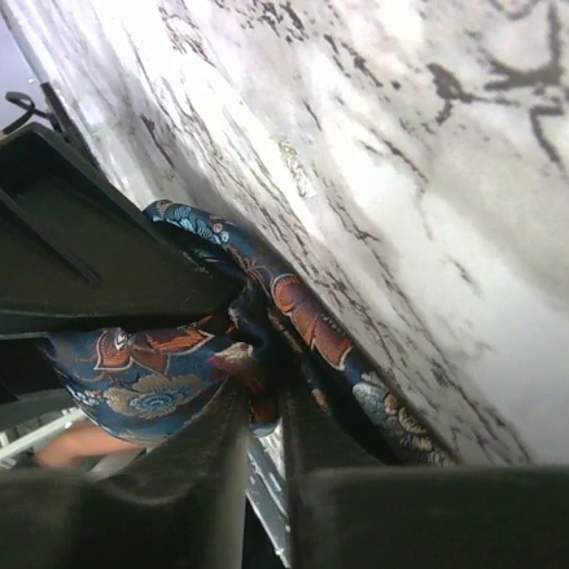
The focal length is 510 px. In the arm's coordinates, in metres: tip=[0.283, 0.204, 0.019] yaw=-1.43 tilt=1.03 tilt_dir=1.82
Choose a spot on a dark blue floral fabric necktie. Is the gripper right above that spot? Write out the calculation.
Dark blue floral fabric necktie: pixel (143, 383)
Where the gripper would land: (299, 363)
Error right in the image ≈ -0.009 m
Error up in the image ≈ 0.016 m (as if seen from straight overhead; perspective puts the point's pixel below the landing spot)
Image right, in the arm's axes = (cos(yaw), sin(yaw)) = (cos(-1.43), sin(-1.43)) = (0.140, -0.990)
Image up, in the arm's axes = (-sin(yaw), cos(yaw)) = (0.990, 0.140)
Move = error right · image right + error up · image up = -0.009 · (0.140, -0.990) + 0.016 · (0.990, 0.140) = (0.015, 0.011) m
Target = tip + move = (0.283, 0.204) + (0.015, 0.011) = (0.298, 0.215) m
Distance to move = √(0.015² + 0.011²) = 0.019 m
Lined up (within 0.02 m)? 0.019 < 0.02, so yes
